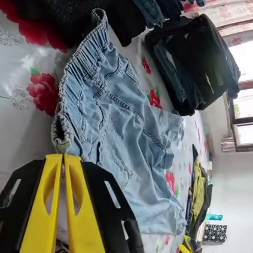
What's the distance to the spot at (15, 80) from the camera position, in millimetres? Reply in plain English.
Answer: Seen from the camera, the spot at (15, 80) lies at a depth of 216 mm.
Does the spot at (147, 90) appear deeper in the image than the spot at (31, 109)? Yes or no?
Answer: yes
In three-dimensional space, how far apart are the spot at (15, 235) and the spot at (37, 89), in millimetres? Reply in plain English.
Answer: The distance from the spot at (15, 235) to the spot at (37, 89) is 250 mm.
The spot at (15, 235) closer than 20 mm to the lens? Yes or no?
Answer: no
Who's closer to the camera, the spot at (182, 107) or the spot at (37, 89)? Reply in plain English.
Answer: Of the spot at (37, 89) and the spot at (182, 107), the one nearer the lens is the spot at (37, 89).
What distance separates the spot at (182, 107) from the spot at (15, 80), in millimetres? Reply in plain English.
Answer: Between the spot at (182, 107) and the spot at (15, 80), the distance is 889 mm.
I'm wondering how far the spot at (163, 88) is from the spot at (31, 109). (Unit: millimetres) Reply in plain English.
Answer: The 3D distance between the spot at (31, 109) and the spot at (163, 88) comes to 759 mm.
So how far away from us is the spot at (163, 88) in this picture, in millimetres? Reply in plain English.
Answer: From the viewpoint of this photo, the spot at (163, 88) is 889 mm away.
